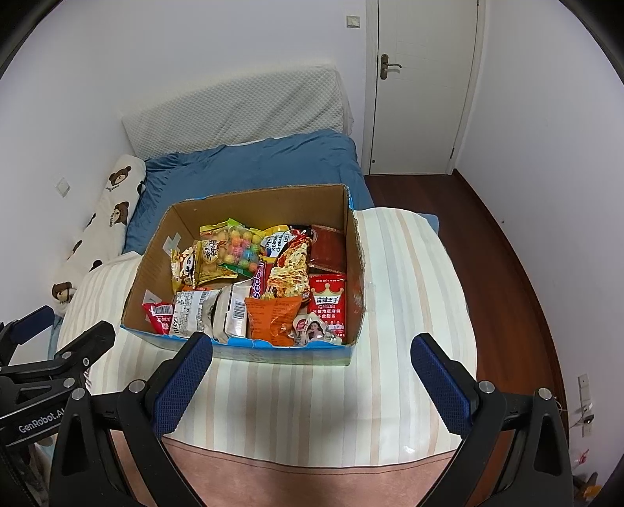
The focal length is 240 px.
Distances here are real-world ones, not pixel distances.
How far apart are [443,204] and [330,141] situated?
1020 mm

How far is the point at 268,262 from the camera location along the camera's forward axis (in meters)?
0.41

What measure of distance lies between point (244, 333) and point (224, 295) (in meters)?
0.08

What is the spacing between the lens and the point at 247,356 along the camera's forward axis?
1.022 feet

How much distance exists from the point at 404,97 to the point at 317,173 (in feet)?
3.23

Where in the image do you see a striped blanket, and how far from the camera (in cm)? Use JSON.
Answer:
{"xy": [414, 297], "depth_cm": 38.3}

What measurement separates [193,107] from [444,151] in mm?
2102

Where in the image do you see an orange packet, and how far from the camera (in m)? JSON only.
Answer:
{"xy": [271, 320], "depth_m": 0.343}

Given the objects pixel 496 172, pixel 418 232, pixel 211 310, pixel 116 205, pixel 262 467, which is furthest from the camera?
pixel 496 172

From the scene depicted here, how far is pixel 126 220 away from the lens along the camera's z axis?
3.729ft

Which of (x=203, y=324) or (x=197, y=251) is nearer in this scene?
(x=203, y=324)

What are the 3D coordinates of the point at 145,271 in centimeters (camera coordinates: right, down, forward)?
(-30.2, 2.9, 36.7)

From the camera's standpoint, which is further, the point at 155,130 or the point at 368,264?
the point at 155,130

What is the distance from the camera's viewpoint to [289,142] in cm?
161.6

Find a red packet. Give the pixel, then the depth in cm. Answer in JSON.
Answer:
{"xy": [159, 316], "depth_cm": 34.7}

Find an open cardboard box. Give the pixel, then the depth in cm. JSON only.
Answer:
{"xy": [147, 269], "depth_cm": 37.2}

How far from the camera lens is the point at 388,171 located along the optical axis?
2.01 meters

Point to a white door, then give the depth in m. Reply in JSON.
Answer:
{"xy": [422, 85], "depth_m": 1.348}

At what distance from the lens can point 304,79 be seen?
1.39 metres

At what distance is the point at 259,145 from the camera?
1633 mm

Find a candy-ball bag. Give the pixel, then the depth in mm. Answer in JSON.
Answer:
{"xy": [241, 248], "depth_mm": 434}

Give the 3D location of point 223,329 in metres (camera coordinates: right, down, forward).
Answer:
(-0.135, 0.115, 0.341)

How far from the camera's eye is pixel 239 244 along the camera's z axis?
1.426 feet
